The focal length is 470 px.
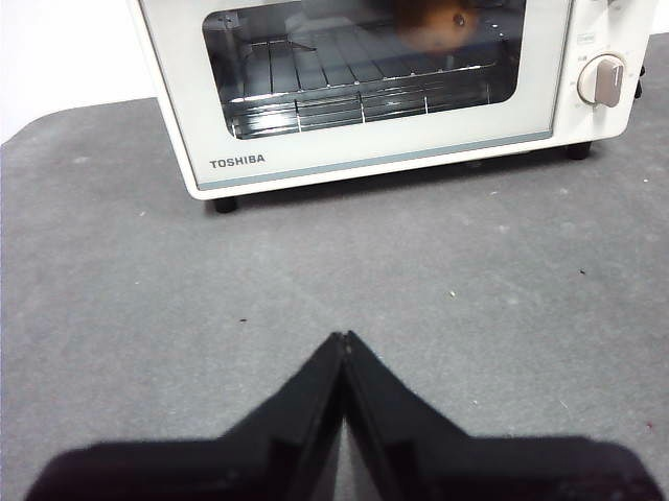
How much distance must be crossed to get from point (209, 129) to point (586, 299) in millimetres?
280

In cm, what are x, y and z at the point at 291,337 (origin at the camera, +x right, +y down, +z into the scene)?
(-3.0, 5.2, 28.2)

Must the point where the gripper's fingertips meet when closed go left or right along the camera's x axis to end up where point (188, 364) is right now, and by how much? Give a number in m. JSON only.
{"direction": "left", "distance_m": 0.089}

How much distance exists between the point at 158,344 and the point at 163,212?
0.169m

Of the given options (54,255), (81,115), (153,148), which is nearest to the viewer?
(54,255)

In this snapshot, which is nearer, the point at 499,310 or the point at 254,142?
the point at 499,310

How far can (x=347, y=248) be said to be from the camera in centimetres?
34.9

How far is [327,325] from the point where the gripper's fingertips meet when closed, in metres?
0.165

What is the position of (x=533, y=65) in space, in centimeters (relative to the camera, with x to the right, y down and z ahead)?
(14.3, -13.9, 35.7)

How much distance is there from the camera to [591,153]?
0.431 m

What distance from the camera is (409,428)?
8.0 cm

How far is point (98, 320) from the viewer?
31.1cm

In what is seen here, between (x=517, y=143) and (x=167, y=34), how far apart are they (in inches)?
10.75

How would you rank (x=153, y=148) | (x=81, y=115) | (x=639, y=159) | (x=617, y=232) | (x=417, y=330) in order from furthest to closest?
(x=81, y=115), (x=153, y=148), (x=639, y=159), (x=617, y=232), (x=417, y=330)

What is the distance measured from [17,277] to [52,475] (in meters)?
0.376

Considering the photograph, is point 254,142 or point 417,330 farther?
point 254,142

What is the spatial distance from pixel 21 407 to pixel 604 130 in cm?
45.1

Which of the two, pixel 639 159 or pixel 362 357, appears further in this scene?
pixel 639 159

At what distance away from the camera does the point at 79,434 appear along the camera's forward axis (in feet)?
0.794

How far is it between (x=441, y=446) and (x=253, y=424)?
3.9 cm

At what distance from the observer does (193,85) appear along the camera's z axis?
334 mm

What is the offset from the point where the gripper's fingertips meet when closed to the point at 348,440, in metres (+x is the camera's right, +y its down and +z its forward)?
(0.002, 0.061, 0.104)

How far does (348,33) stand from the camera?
1.093 feet

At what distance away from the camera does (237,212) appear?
0.408 metres

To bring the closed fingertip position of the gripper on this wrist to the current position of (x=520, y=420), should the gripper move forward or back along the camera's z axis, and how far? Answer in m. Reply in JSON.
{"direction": "forward", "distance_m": 0.102}

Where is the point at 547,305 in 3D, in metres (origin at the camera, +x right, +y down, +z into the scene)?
(0.122, 0.032, 0.284)

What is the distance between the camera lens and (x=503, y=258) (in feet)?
1.058
